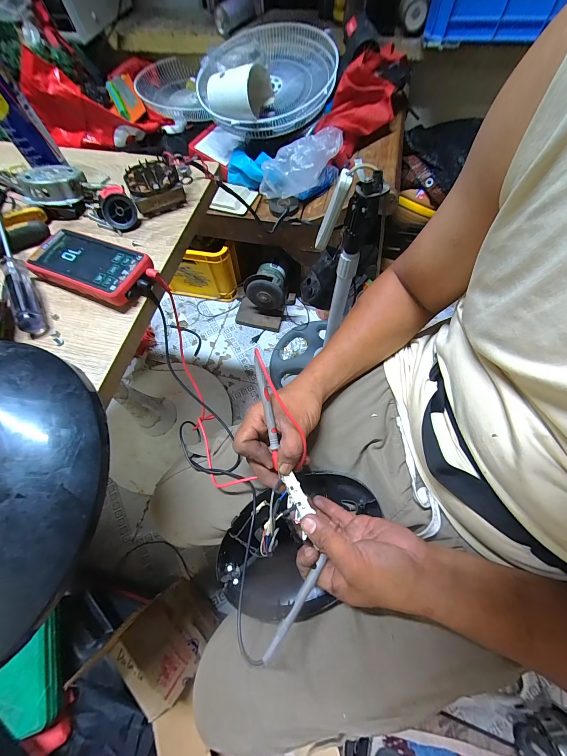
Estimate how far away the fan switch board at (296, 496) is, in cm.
32.1
